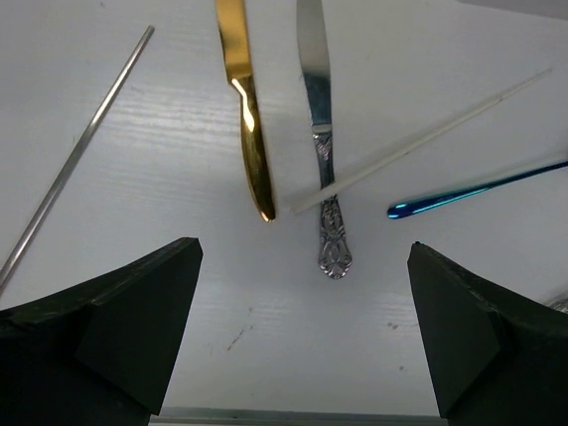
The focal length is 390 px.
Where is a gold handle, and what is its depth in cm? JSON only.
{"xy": [254, 157], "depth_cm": 28.4}
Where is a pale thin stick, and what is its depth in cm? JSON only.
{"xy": [471, 112], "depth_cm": 30.1}
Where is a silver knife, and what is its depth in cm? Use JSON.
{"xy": [334, 259], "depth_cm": 30.6}
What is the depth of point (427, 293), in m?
0.125
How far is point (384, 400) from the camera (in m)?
0.338
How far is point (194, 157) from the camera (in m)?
0.283
